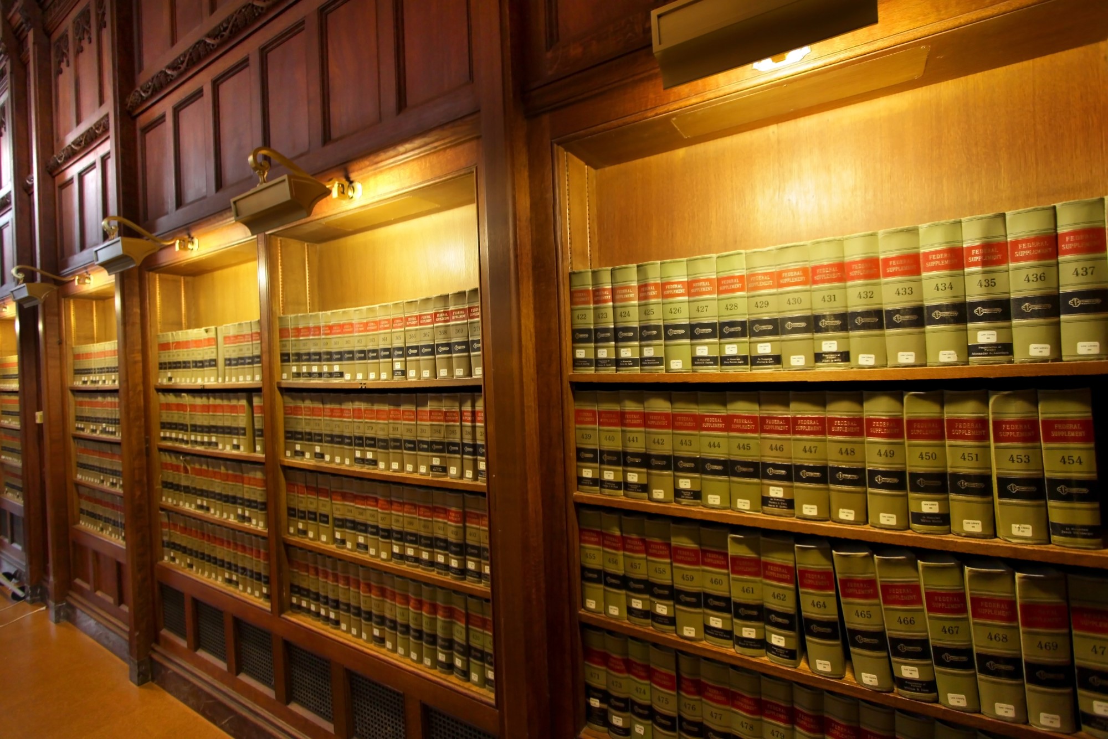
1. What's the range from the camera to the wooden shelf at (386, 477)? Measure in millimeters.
About 1831 mm
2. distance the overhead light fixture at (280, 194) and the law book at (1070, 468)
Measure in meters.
About 1.892 m
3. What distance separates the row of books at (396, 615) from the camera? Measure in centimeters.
About 186.6 cm
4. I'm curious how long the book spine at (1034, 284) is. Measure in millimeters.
About 273 mm
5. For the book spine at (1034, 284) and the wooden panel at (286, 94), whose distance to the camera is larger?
The wooden panel
